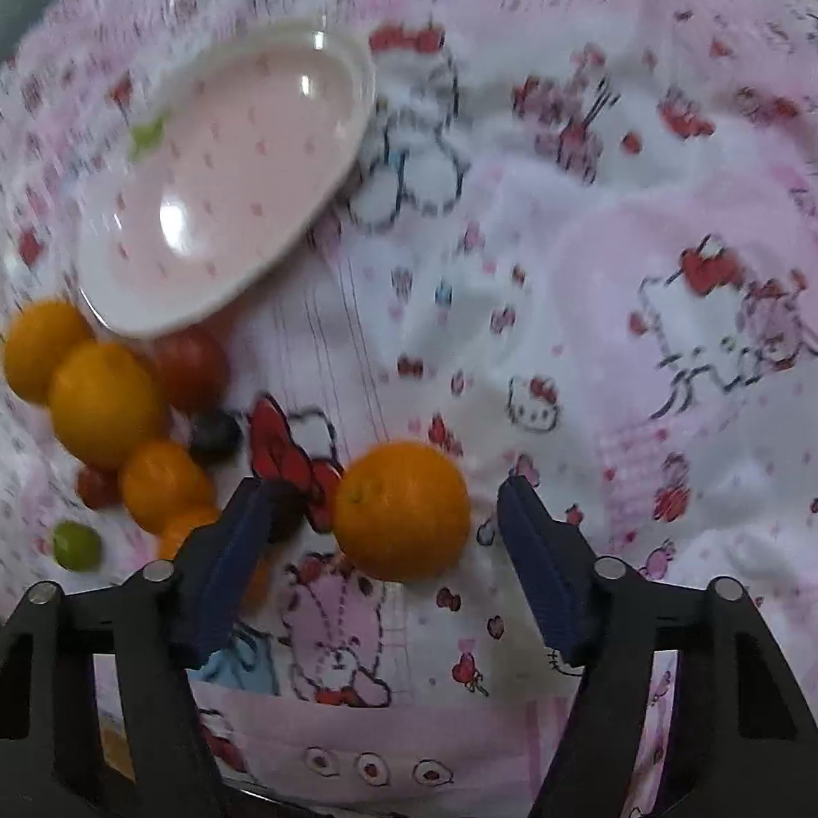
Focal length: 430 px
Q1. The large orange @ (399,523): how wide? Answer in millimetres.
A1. 40 mm

